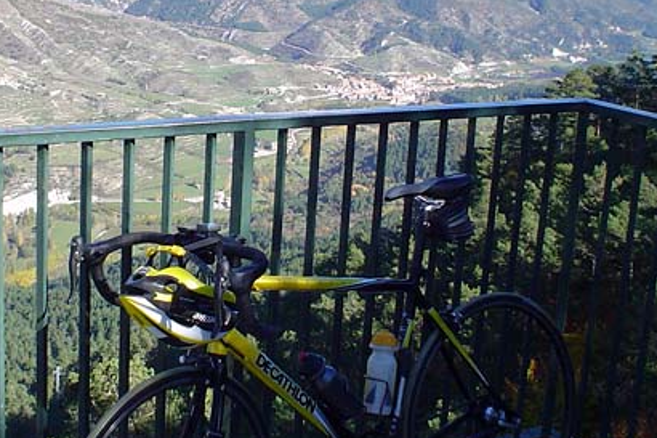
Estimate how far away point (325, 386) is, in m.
2.711
